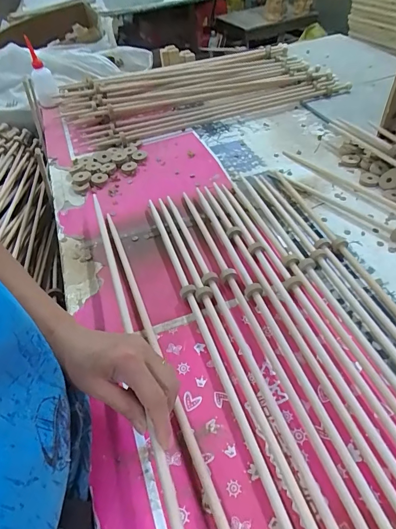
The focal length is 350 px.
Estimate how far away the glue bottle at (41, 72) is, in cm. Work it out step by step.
Opposite edges: (25, 34), (49, 107)
True span ≈ 22.7 cm
Span in pixels = √((49 - 25)² + (107 - 34)²) = 77 px
Distance from the camera = focal length × true span / span in pixels = 350 × 22.7 / 77 = 103.2 cm
